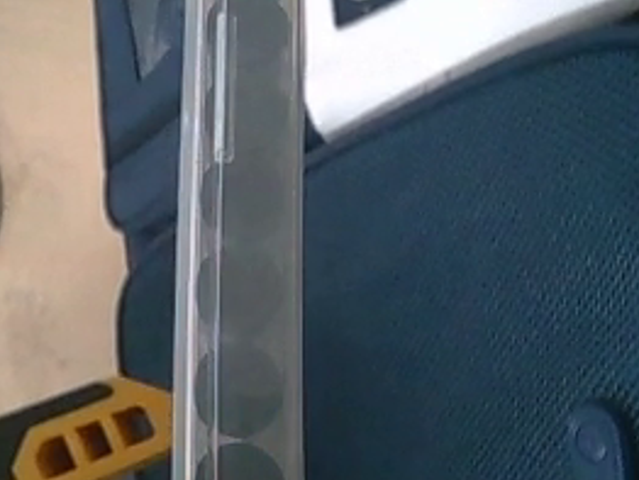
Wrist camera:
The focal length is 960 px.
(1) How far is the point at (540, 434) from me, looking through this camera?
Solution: Roughly 21.0 centimeters.
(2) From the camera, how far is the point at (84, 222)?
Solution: 60.1 centimeters or so.
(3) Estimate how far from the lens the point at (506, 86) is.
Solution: That's 21.7 centimeters.
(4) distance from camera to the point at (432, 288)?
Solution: Around 23.3 centimeters.
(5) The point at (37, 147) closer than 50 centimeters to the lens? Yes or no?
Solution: no
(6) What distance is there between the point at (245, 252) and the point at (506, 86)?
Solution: About 14.8 centimeters.
